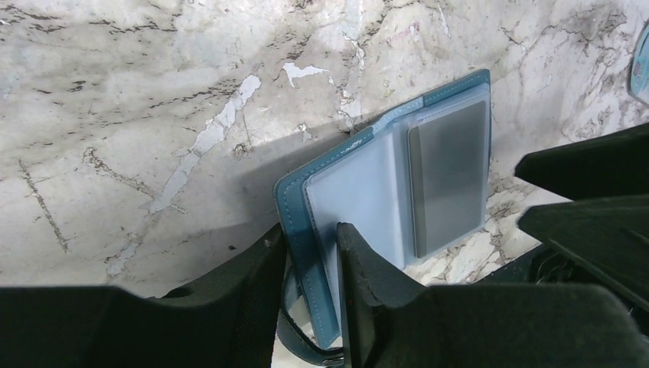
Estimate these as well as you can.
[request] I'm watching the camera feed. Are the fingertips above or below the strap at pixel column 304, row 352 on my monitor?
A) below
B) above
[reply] B
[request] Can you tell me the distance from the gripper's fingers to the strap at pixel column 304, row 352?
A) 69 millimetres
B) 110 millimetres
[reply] A
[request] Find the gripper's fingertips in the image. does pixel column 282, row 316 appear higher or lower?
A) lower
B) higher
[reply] A
